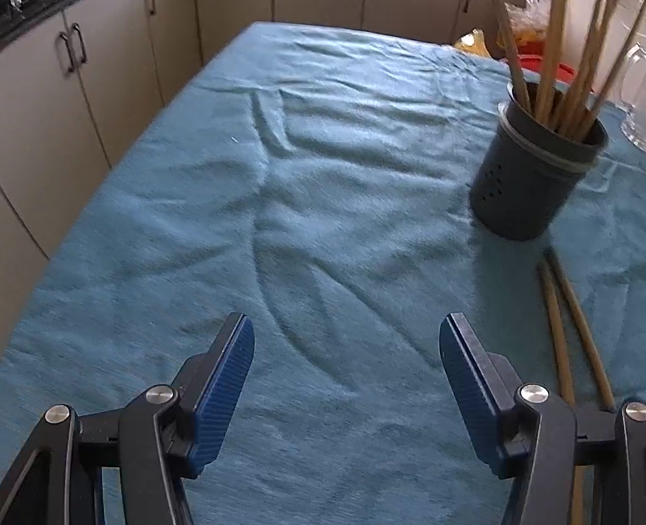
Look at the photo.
From where this photo was taken, how far away is the point at (618, 402)? Measure in centimeters.
=> roughly 18.5 cm
Find the depth of the point at (333, 397). Measure in centimeters.
=> roughly 19.5 cm
Is it the case that the point at (106, 476) is closer to the camera than the point at (508, 160)? Answer yes or no.
=> yes
